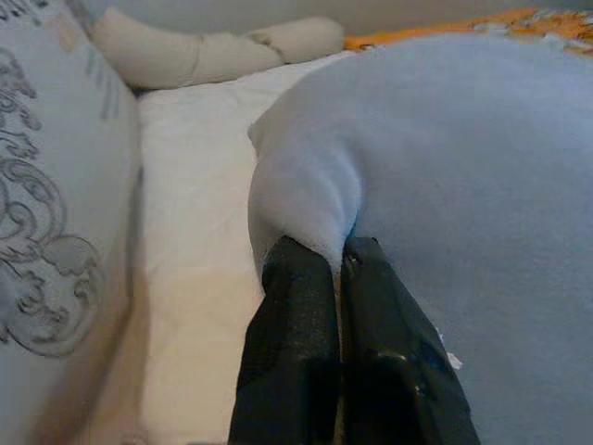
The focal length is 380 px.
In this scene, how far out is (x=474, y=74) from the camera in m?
0.145

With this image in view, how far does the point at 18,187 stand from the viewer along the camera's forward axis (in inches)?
9.76

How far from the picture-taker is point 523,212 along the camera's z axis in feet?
0.343

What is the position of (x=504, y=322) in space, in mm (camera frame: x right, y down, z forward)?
(49, 24, 91)

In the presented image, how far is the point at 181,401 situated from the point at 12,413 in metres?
0.133

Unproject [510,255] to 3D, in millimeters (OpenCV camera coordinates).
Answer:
(54, 8, 98)

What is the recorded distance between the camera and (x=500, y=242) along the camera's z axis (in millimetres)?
100

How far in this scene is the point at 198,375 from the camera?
33.3 centimetres

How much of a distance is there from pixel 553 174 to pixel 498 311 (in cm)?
4.9

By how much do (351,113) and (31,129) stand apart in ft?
0.986

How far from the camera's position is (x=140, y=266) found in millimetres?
447

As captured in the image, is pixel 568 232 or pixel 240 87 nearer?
pixel 568 232

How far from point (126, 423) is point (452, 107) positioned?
301mm

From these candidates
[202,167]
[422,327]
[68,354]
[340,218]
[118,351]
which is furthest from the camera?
[202,167]

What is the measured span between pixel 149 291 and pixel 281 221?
36.9cm

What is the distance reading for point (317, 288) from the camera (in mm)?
70

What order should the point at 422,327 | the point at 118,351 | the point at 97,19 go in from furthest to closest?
the point at 97,19 > the point at 118,351 > the point at 422,327

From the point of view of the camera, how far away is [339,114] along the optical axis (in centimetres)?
12.3

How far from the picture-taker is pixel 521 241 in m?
0.100

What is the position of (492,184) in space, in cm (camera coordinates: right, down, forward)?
(5.5, -1.2, 11.0)

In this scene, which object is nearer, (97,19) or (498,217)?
(498,217)

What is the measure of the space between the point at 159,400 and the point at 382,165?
0.297 metres

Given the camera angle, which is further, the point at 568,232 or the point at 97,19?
the point at 97,19
